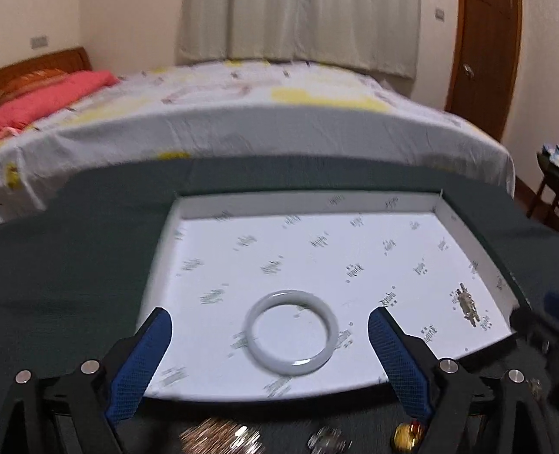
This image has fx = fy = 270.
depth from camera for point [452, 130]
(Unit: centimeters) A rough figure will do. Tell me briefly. The distance between the lens and point [452, 130] is 47cm.
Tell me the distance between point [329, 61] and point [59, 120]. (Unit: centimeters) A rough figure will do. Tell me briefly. Point [59, 120] lies at a distance from point [329, 61] of about 157cm.
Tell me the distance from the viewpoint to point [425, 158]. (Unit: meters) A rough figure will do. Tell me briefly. The camera is separated from point [425, 158] by 0.49m.
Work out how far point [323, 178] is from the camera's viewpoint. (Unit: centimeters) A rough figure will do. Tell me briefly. The camera sees point [323, 178] at a depth of 41cm.
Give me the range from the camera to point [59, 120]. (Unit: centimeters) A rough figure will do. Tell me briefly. The distance between the lens and point [59, 120] is 58cm.
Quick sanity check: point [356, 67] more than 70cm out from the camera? Yes
